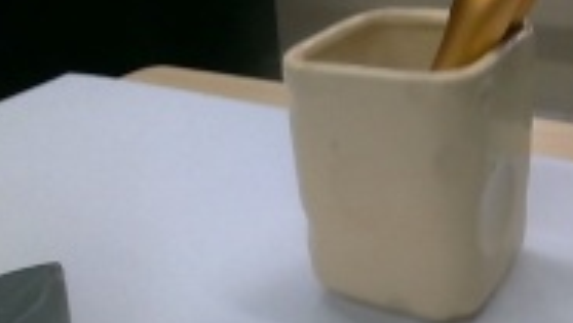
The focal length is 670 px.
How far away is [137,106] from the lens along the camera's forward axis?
0.573 m

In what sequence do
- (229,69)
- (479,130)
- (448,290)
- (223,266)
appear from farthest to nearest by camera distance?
(229,69), (223,266), (448,290), (479,130)

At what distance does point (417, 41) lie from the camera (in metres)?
0.301

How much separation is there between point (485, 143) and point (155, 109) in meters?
0.374

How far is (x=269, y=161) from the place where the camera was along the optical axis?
1.449 ft

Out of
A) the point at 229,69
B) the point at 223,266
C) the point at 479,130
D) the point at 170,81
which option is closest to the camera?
the point at 479,130

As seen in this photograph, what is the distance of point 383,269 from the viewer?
26.5 cm

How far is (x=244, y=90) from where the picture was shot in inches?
25.40

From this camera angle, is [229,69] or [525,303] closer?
[525,303]

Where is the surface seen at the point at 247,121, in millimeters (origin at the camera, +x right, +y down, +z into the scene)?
(-28, -29, 511)

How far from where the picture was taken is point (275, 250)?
0.341m

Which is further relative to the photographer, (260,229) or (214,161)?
(214,161)

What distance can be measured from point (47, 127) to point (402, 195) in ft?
1.283

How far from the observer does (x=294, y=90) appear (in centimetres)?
25.7

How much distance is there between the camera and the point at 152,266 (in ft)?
1.129

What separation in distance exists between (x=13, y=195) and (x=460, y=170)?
0.321m

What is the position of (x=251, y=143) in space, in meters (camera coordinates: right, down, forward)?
(-0.024, -0.012, 0.474)

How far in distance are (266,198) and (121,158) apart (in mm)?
135

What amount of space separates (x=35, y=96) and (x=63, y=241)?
29.6 centimetres

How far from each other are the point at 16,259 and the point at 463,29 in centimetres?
26.5

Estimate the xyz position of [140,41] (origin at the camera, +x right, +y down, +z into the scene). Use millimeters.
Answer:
(-318, -259, 1537)

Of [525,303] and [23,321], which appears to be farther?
[525,303]

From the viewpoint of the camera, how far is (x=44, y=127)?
55.7cm
